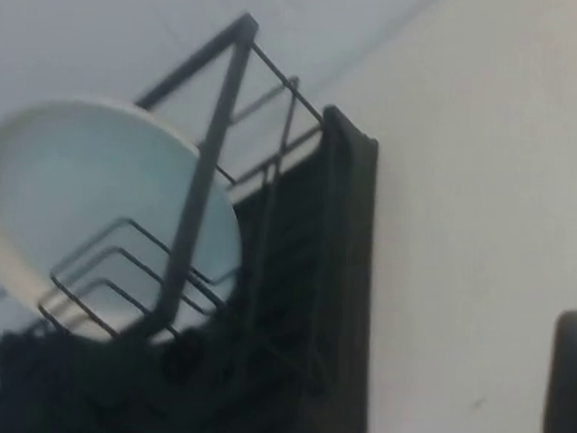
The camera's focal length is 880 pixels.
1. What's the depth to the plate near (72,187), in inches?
22.8 inches
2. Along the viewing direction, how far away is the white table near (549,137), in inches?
19.6 inches
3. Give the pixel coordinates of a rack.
(301,329)
